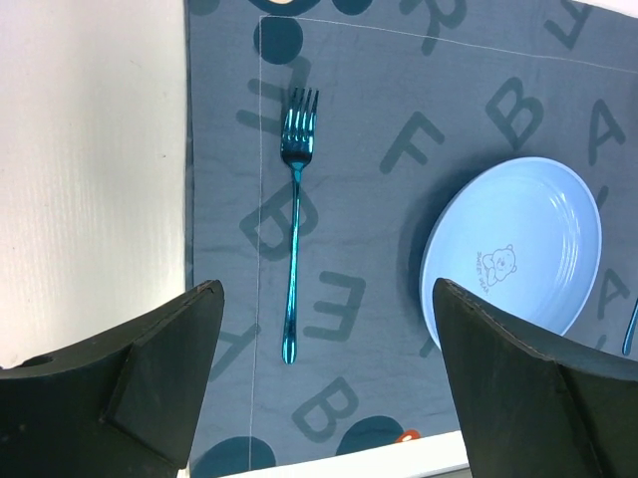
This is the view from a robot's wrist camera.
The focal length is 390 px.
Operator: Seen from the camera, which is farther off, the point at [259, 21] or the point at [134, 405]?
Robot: the point at [259, 21]
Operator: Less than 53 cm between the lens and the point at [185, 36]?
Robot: yes
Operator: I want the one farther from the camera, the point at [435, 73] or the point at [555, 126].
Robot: the point at [555, 126]
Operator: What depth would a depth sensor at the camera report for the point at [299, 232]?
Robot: 30.1 cm
